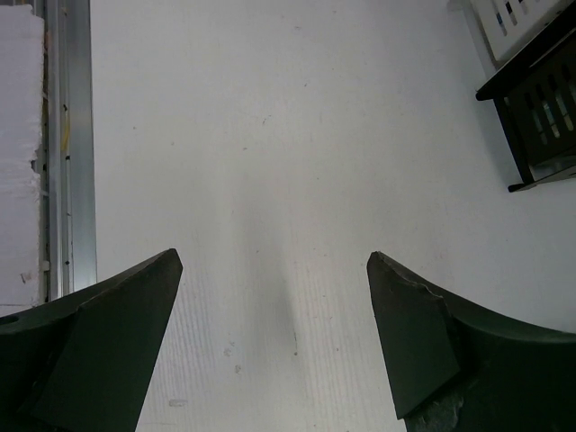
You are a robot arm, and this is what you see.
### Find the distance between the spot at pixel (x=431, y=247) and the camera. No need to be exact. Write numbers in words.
three hundred nineteen millimetres

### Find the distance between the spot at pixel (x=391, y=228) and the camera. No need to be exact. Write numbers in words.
three hundred twenty millimetres

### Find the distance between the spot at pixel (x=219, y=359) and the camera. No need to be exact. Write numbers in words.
two hundred eighty-two millimetres

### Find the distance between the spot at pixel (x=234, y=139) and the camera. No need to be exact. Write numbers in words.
three hundred twenty-six millimetres

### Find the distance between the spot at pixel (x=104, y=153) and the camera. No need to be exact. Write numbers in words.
three hundred twelve millimetres

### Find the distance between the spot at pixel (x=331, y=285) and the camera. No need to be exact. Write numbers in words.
three hundred three millimetres

